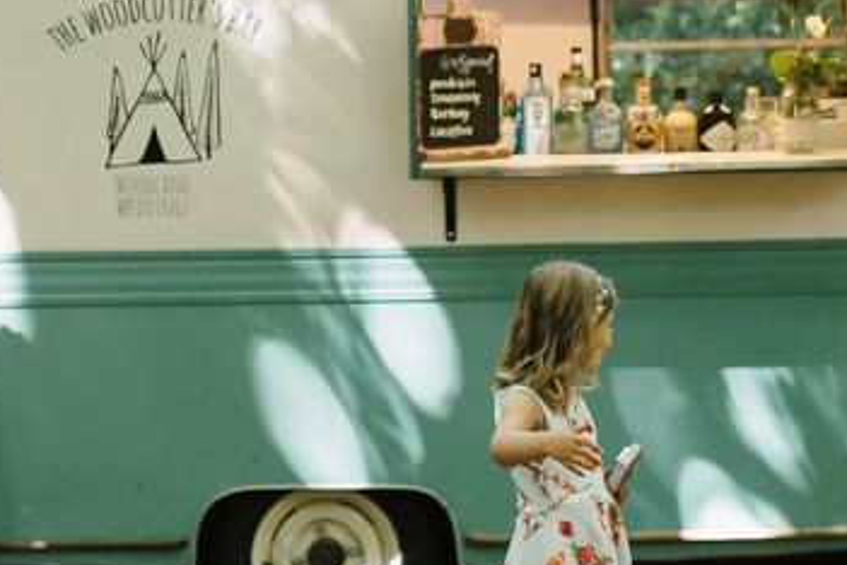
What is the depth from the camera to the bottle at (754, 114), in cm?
734.4
